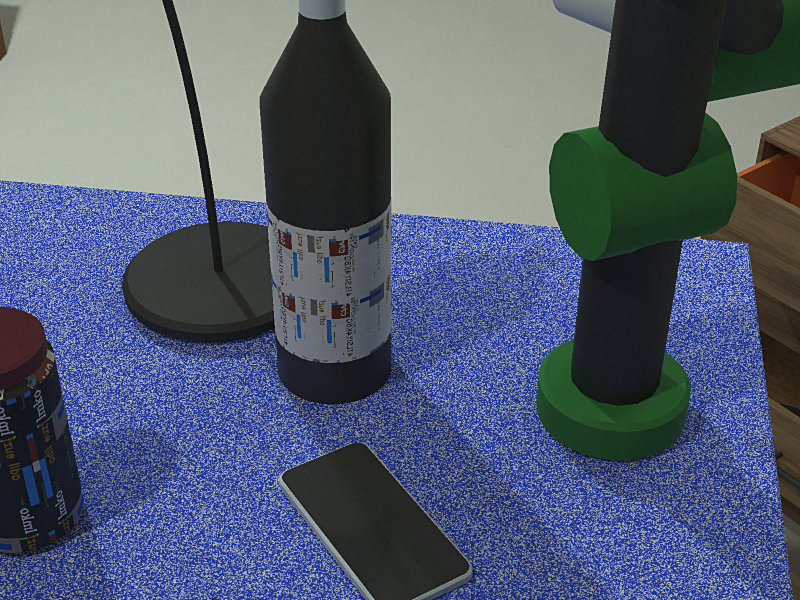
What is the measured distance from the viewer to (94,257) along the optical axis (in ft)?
3.63

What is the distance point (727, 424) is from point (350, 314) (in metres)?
0.29

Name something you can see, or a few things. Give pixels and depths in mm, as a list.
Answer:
- phone (374,526): 838 mm

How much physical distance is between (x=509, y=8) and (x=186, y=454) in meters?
3.15

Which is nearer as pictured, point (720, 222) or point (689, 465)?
point (720, 222)

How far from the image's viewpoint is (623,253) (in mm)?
817

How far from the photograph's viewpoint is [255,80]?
3459 mm

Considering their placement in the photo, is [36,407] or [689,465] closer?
[36,407]

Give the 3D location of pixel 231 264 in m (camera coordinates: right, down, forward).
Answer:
(-0.142, -0.030, 1.066)

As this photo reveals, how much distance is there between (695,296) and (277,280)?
369 millimetres

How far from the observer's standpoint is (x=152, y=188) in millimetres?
3001

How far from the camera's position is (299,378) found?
3.096ft

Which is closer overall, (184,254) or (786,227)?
(184,254)

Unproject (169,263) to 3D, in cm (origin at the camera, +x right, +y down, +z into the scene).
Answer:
(-19.4, -3.1, 106.7)

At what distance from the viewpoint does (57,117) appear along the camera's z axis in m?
3.29

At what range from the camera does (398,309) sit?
1045 millimetres

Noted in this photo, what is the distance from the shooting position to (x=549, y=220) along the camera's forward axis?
2.89m

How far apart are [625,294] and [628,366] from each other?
0.202 ft
